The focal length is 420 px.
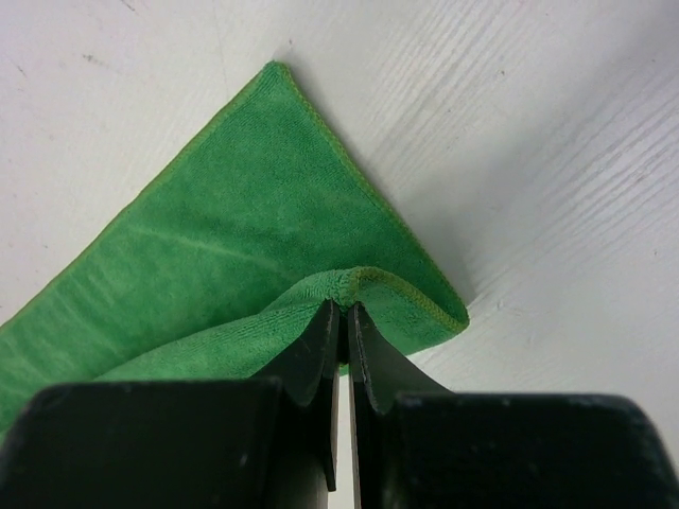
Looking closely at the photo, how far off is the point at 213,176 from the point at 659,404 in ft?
0.85

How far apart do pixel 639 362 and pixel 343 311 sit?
0.502ft

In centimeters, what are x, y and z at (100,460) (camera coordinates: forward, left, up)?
(3.0, 1.8, -1.5)

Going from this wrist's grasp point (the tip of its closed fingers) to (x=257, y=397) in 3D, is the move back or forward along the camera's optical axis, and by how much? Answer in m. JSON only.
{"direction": "back", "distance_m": 0.116}

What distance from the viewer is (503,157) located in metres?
0.18

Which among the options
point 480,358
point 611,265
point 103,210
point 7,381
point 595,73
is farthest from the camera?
point 7,381

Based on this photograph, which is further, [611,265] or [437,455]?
[611,265]

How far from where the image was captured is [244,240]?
24.5 cm

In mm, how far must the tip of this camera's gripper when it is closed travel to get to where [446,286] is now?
80

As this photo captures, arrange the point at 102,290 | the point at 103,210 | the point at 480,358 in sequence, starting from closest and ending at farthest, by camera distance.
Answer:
the point at 480,358 < the point at 103,210 < the point at 102,290

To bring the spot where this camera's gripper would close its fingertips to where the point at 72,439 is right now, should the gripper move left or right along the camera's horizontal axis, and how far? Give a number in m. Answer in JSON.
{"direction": "left", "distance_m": 0.019}

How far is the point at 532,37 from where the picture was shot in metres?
0.16

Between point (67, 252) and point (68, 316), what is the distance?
59 mm

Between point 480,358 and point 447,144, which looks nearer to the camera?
point 447,144

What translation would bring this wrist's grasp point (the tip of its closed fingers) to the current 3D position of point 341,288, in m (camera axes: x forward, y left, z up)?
(0.003, 0.001, 0.008)

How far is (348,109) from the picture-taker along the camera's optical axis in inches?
7.84

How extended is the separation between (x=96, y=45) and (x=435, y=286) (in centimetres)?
23.2

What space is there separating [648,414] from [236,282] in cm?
23.4

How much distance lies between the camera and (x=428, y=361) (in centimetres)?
23.6

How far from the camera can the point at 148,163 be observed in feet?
0.83

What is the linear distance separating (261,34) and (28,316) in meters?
0.32

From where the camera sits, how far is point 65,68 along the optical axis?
0.25 m

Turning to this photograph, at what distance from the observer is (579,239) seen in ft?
0.61

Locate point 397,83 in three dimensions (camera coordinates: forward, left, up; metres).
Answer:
(0.187, -0.022, 0.080)

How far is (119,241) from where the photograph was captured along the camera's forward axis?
0.28 metres

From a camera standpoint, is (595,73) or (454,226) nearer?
(595,73)

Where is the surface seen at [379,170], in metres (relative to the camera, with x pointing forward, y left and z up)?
(0.205, -0.015, 0.045)
